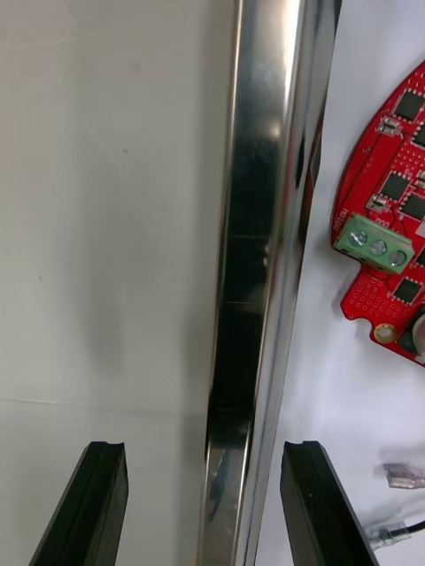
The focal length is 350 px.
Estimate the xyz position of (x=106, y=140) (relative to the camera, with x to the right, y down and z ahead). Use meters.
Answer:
(-0.027, -0.040, 0.096)

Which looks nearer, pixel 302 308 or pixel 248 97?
pixel 248 97

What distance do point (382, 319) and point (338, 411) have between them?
0.120 ft

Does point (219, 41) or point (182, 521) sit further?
point (182, 521)

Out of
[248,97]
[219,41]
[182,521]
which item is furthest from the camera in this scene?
[182,521]

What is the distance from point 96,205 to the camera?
10.3 centimetres

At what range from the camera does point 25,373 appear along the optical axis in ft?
0.412

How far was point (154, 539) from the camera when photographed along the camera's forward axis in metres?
0.147

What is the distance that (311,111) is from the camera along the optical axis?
0.237ft

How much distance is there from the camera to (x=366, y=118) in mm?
86

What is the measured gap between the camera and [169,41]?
87mm

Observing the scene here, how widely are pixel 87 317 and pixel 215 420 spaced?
0.185 feet

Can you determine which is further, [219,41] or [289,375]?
[289,375]

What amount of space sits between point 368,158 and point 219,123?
0.039 m

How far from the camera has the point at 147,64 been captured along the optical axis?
89 mm

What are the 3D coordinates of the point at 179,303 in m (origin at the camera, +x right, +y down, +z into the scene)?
(-0.008, 0.007, 0.110)

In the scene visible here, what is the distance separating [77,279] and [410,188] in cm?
9.8

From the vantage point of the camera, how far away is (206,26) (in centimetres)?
8.5

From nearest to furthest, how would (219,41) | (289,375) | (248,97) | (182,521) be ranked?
1. (248,97)
2. (219,41)
3. (289,375)
4. (182,521)

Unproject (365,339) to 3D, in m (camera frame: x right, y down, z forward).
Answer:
(0.048, 0.017, 0.105)

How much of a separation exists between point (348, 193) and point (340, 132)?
0.015 meters

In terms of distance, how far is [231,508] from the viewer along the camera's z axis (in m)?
0.092

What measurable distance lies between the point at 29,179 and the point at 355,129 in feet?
0.299
